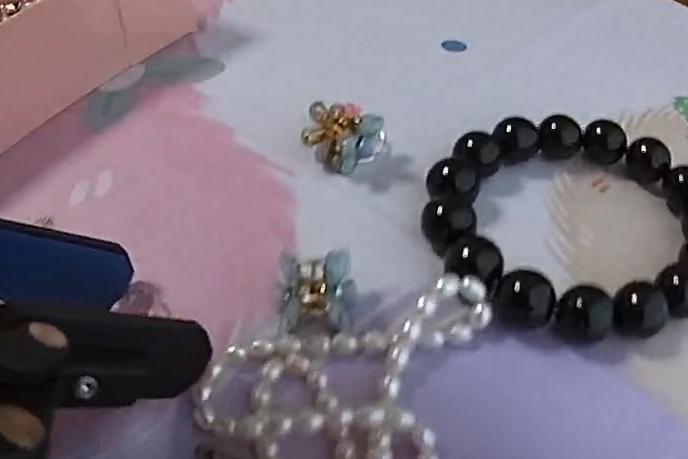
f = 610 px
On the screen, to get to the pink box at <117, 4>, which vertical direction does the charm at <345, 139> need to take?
Up
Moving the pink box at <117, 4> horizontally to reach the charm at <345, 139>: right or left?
Right
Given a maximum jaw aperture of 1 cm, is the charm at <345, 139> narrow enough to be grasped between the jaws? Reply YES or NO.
NO
